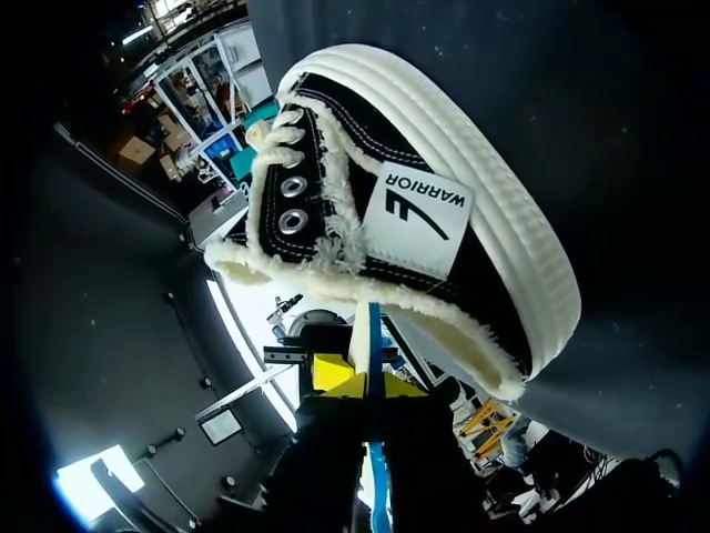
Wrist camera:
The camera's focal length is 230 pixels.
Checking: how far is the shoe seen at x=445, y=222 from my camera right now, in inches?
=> 2.8 in.
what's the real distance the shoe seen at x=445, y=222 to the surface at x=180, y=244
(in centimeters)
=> 419.1 cm.
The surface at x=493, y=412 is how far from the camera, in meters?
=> 2.568 m.
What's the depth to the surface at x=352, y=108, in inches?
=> 3.2 in.
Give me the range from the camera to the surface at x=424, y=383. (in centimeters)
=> 130.6 cm.
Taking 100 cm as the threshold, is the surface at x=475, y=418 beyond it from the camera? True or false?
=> True.
